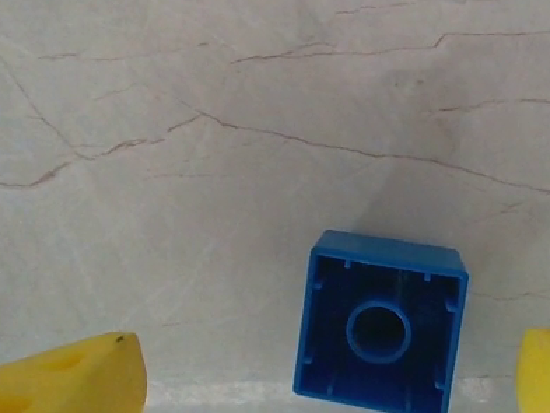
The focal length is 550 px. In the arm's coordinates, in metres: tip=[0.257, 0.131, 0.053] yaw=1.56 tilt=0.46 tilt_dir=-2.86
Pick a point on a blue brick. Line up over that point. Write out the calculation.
Blue brick: at (384, 297)
Where the gripper would land: (344, 310)
Gap right in the picture: about 0.009 m
Gap up in the picture: about 0.004 m
Picture right, in the arm's axes = (cos(yaw), sin(yaw)) = (cos(1.56), sin(1.56)) = (0.011, 1.000)
Picture up, in the arm's axes = (-sin(yaw), cos(yaw)) = (-1.000, 0.011)
Move = gap right * picture right + gap up * picture up = 0.009 * (0.011, 1.000) + 0.004 * (-1.000, 0.011) = (-0.004, 0.009) m
Target = tip + move = (0.257, 0.131) + (-0.004, 0.009) = (0.253, 0.140) m
Length of the move = sqrt((-0.004)^2 + 0.009^2) = 0.010 m
Lined up before the move (within 0.02 m)? 0.010 < 0.02, so yes
